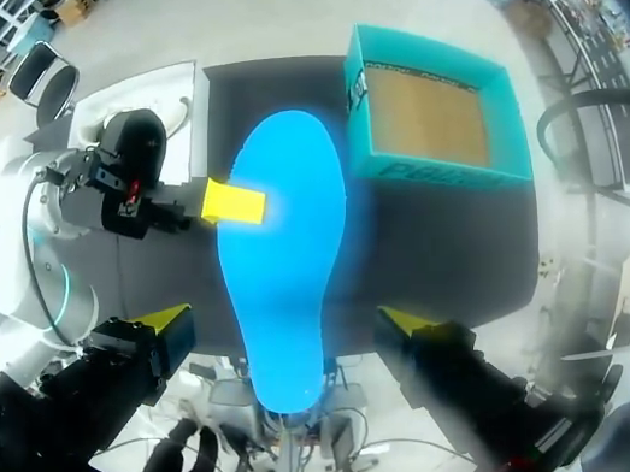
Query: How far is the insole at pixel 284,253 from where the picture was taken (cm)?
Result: About 17.1 cm.
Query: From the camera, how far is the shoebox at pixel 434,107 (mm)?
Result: About 523 mm.
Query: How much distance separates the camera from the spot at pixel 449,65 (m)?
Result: About 0.447 m.
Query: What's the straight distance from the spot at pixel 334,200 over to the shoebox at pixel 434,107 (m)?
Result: About 0.533 m.
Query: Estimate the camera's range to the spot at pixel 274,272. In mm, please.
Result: About 170 mm.
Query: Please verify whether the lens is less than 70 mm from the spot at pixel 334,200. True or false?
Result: False.
